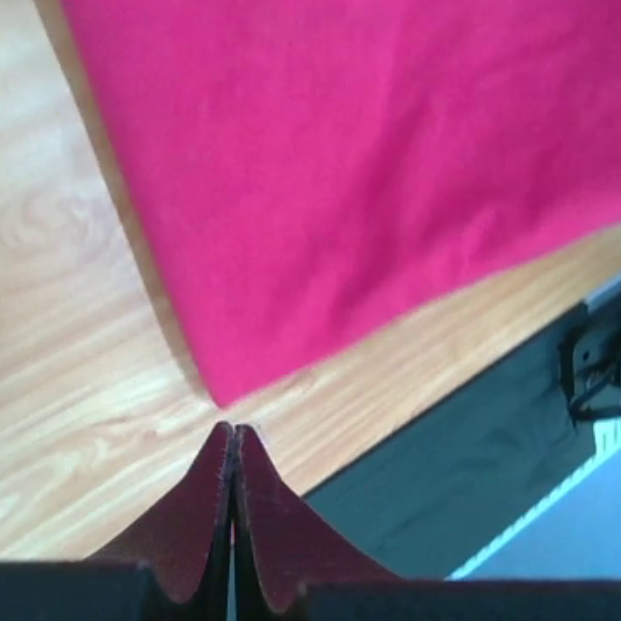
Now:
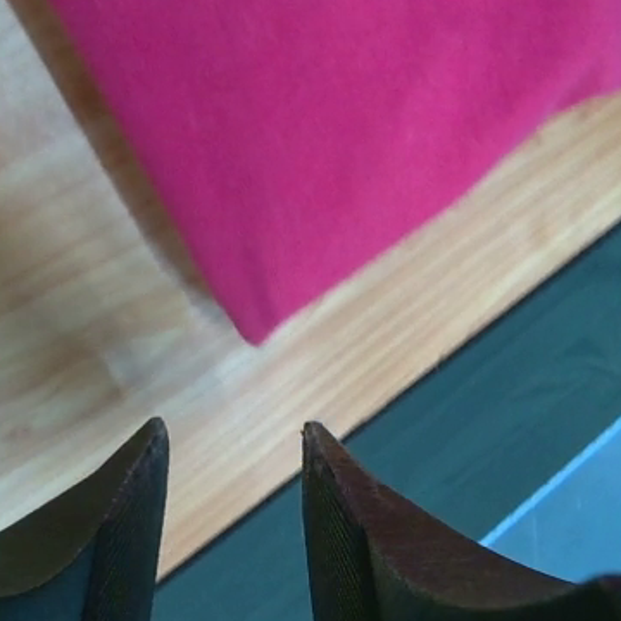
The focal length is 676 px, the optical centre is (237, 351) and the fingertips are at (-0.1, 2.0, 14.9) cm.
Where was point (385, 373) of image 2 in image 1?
[357, 434]
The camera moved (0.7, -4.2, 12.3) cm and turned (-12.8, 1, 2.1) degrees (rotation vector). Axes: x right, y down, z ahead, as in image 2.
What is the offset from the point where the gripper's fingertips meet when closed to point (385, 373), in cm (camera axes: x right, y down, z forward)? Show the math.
Same point in image 1: (357, 434)
Lens distortion: small
Without the rotation = (357, 434) rotated by (12.8, -1, -2.1) degrees = (345, 278)
Shift in y = 278 - 373 = -95 px
Pixels from centre = 278 - 351 = -73 px
Depth = (focal length · move down - pixels from centre · move ahead) / shift = (676 · (-4.2) - (-73) · 12.3) / (-95) = (-2839.2 - (-897.9)) / (-95) = -1941.3 / (-95) = 20.4 cm
Right of the camera = (x - centre x) · depth / focal length = (385 - 237) · 20.4 / 676 = 4.5 cm
Down from the camera = (y - centre y) · depth / focal length = (373 - 351) · 20.4 / 676 = 0.7 cm
Offset = (right, down, depth) - fingertips = (4.5, 0.7, 20.4) - (-0.1, 2.0, 14.9) = (4.6, -1.3, 5.5) cm
Between the fingers? no
